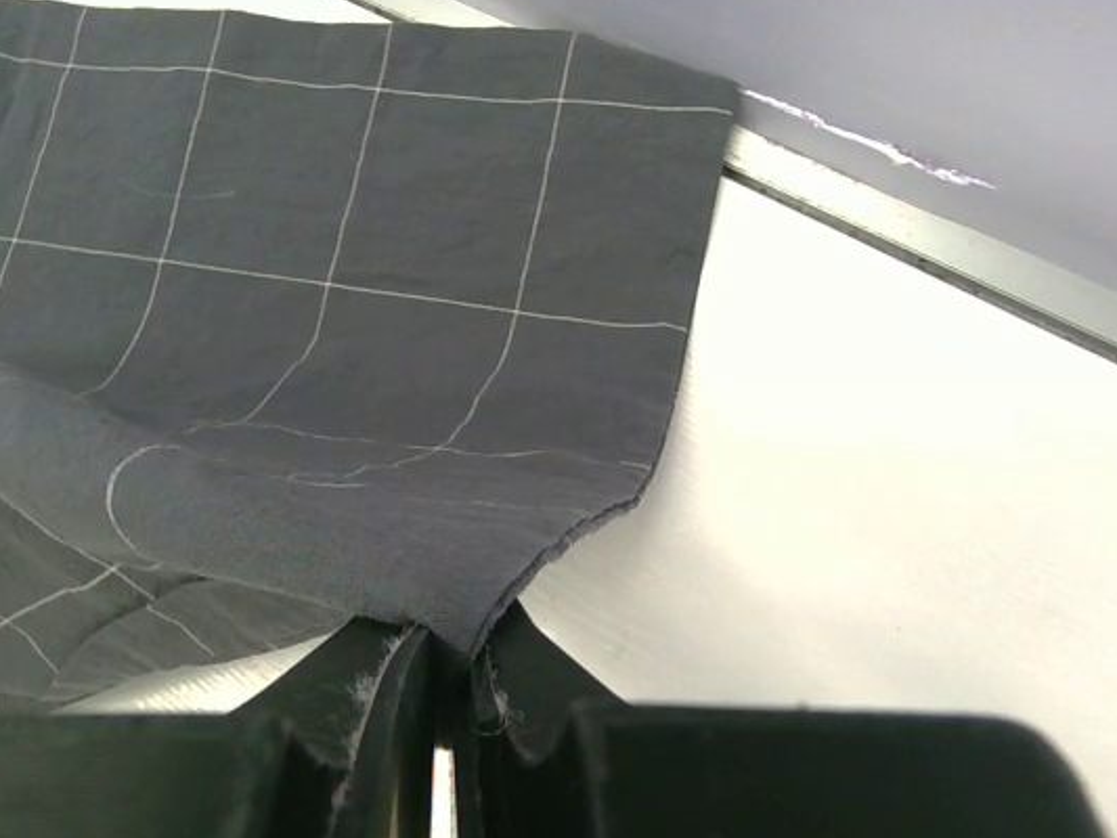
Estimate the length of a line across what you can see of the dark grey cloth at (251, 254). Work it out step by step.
Physical span ≈ 30.8 cm
Edge pixels: (222, 658), (269, 20)
Span in the image = √((269 − 222)² + (658 − 20)²) = 640 px
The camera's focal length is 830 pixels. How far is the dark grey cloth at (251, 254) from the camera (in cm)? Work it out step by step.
Depth = focal length × physical span ÷ span in the image = 830 × 30.8 ÷ 640 = 39.9 cm
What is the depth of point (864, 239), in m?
0.33
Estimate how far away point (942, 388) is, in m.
0.31
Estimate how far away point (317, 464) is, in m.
0.35
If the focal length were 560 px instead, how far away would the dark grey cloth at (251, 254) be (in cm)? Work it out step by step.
Depth = focal length × physical span ÷ span in the image = 560 × 30.8 ÷ 640 = 26.9 cm
